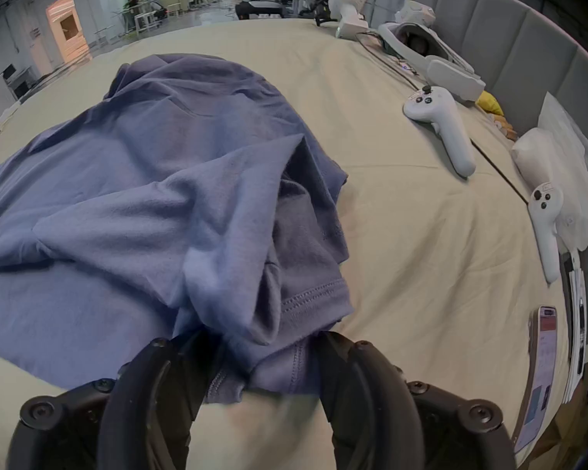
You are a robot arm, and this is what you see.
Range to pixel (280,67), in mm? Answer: Depth: 251 mm.
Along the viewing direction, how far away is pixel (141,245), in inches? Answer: It's about 4.1 in away.
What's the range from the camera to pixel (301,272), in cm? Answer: About 11.3 cm from the camera.
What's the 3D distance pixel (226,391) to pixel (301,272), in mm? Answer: Just about 76 mm.
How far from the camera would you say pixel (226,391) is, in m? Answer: Roughly 0.092 m from the viewpoint.
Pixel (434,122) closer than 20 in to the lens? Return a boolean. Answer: true
